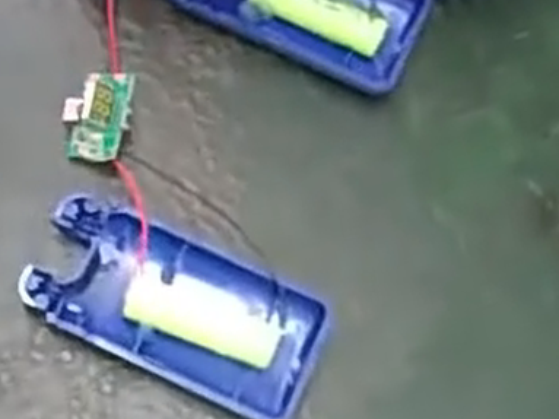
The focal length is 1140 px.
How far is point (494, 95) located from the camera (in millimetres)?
414

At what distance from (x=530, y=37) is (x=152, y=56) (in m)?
0.138

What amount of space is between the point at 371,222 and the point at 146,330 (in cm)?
8.7

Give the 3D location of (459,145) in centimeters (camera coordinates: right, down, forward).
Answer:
(6.2, -2.3, 40.7)

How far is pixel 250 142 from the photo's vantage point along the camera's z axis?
1.287ft

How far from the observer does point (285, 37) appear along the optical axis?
15.75 inches

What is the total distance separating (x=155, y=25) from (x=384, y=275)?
120 mm

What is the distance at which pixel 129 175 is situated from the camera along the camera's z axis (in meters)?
0.379

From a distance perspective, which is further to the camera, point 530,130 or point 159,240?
point 530,130

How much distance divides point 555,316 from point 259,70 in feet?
0.426

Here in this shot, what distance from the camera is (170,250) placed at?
0.371 meters

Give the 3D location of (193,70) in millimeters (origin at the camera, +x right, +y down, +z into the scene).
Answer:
(-30, -49, 400)

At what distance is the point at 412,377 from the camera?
378 millimetres

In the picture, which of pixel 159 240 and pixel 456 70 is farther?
pixel 456 70

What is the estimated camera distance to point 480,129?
0.409m

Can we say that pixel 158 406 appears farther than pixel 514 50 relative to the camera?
No

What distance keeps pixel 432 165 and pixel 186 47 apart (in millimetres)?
96

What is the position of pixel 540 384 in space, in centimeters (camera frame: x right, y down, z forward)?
(8.4, 5.6, 38.3)

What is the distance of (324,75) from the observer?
400 mm

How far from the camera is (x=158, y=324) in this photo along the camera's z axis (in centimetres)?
36.2

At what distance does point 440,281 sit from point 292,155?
0.065 m
